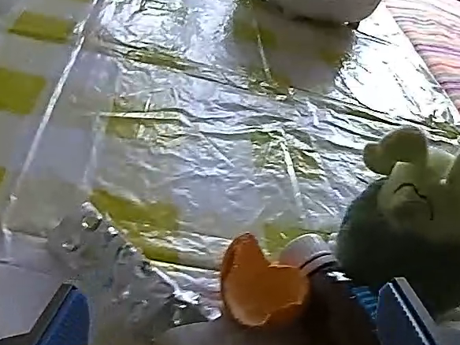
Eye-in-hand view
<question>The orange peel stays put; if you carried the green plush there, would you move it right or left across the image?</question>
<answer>Left</answer>
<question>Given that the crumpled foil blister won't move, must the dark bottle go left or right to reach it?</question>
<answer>Left</answer>
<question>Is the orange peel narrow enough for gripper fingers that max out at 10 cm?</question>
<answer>Yes</answer>
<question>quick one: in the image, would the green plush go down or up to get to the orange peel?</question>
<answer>Down</answer>
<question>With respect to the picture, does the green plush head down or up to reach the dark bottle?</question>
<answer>Down</answer>
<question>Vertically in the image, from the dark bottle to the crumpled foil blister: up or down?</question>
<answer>Up</answer>
